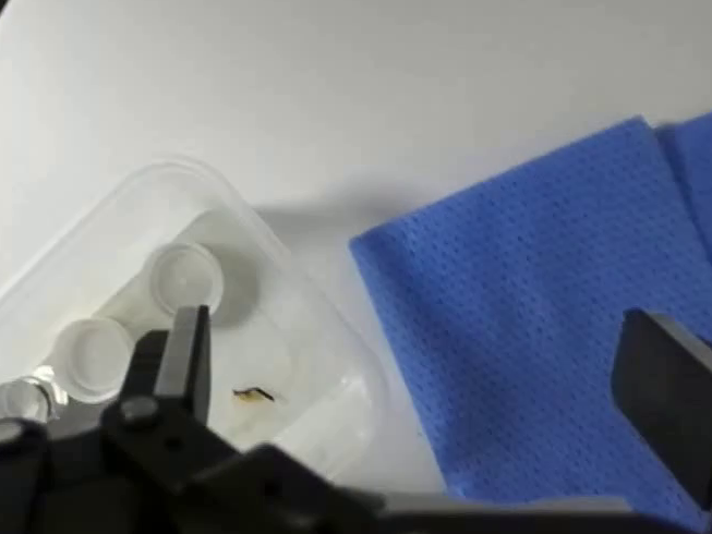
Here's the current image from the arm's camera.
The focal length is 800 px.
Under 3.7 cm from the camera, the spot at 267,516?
Nope

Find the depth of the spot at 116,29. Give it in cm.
29.0 cm

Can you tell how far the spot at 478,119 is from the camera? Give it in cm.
28.3 cm

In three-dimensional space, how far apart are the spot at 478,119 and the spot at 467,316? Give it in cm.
6.9 cm

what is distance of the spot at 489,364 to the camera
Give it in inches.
10.8 in

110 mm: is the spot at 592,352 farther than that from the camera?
Yep

